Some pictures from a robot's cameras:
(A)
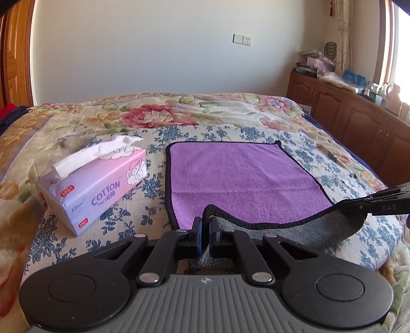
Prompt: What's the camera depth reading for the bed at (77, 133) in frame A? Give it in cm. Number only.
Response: 47.2

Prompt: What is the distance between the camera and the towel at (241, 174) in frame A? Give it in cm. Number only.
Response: 33.4

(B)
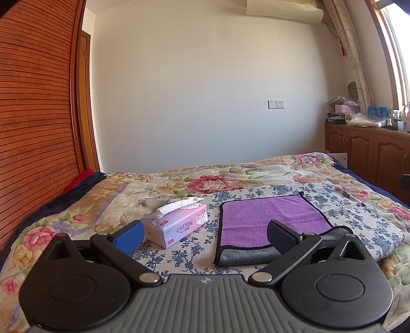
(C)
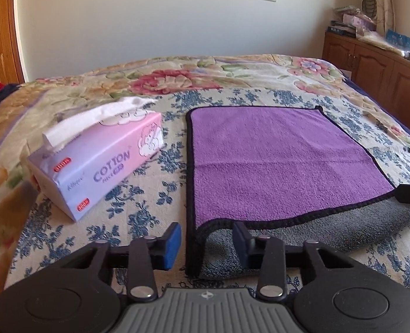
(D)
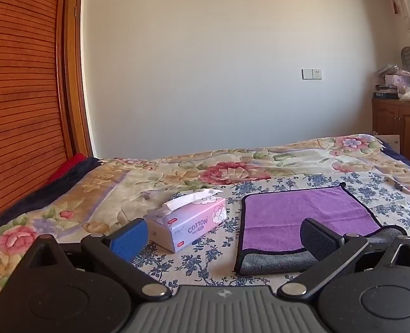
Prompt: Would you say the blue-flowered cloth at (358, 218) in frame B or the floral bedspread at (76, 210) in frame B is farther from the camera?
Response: floral bedspread

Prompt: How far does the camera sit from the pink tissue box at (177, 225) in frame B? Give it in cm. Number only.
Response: 41.7

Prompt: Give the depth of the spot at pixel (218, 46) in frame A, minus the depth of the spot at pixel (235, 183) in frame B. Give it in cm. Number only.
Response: 45.0

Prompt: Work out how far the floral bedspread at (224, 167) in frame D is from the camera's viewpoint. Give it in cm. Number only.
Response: 95.4

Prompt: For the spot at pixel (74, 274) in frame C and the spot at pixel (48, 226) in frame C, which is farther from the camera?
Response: spot at pixel (48, 226) in frame C

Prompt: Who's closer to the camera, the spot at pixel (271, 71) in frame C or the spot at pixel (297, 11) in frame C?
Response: spot at pixel (271, 71) in frame C

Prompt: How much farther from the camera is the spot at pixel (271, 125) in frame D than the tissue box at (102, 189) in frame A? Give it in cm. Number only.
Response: 156.4

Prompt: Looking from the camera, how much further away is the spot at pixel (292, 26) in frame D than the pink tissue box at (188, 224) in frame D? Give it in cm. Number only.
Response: 111.2

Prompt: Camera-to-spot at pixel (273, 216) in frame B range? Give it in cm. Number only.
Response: 48.8

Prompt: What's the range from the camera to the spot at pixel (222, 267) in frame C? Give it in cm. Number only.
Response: 14.1

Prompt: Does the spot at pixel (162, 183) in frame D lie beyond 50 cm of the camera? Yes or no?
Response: Yes

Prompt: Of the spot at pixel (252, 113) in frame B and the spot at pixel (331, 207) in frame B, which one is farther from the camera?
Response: spot at pixel (252, 113) in frame B

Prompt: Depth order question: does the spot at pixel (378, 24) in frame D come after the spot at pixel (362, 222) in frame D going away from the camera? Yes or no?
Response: Yes

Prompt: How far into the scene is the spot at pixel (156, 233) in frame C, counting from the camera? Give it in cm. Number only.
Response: 18.3

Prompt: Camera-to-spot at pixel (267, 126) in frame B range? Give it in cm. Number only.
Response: 176.3

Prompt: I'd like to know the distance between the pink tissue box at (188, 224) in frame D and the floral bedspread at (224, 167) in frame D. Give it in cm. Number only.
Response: 55.2

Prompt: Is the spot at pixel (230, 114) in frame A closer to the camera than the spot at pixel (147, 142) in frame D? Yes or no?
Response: Yes

